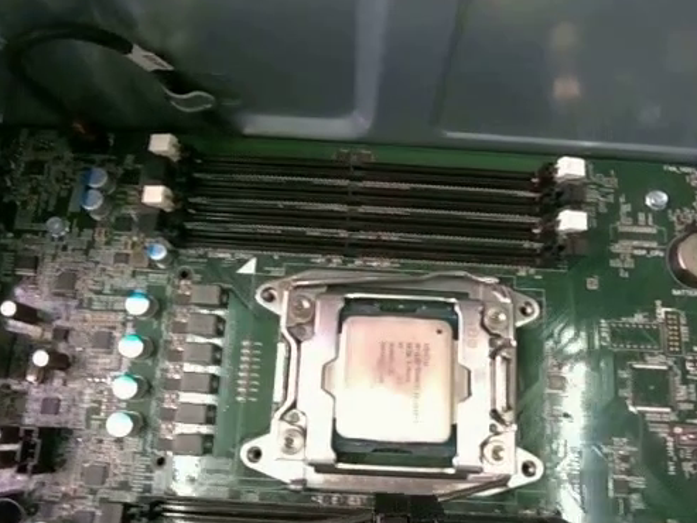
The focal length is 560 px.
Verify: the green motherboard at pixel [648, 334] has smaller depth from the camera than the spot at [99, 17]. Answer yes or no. No.
